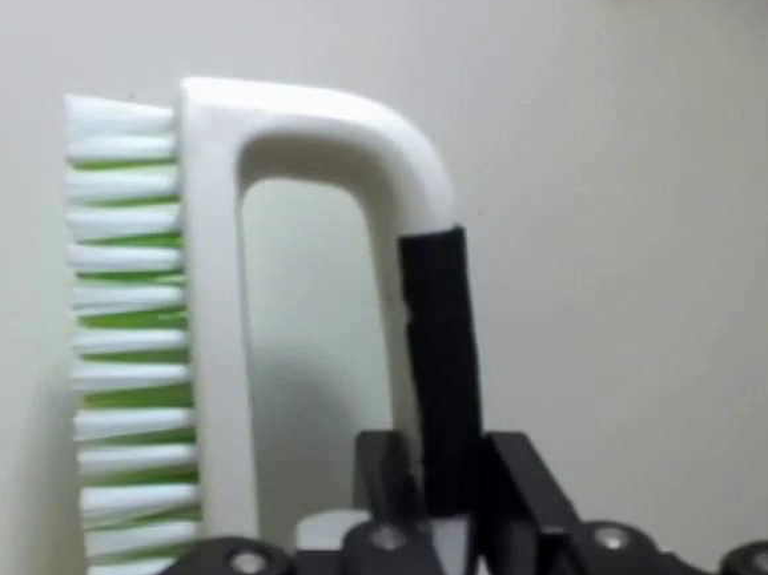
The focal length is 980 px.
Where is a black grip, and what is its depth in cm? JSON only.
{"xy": [434, 254], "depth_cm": 15.4}
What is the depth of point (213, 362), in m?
0.150
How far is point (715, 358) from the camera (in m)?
0.199
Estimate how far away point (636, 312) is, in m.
0.198
